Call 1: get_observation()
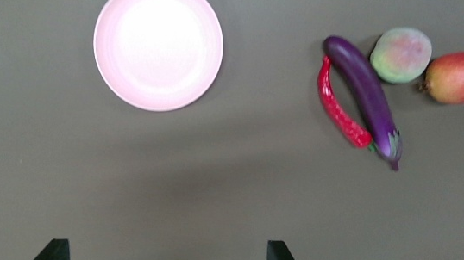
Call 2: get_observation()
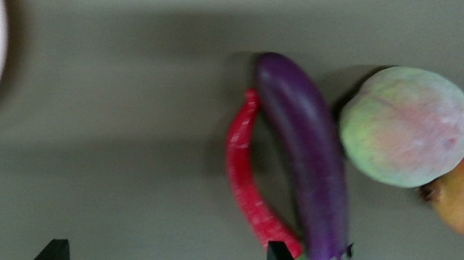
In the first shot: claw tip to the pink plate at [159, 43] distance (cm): 40.3
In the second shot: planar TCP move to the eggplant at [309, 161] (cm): 9.3 right; 2.8 up
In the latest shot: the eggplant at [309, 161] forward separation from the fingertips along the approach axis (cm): 7.3
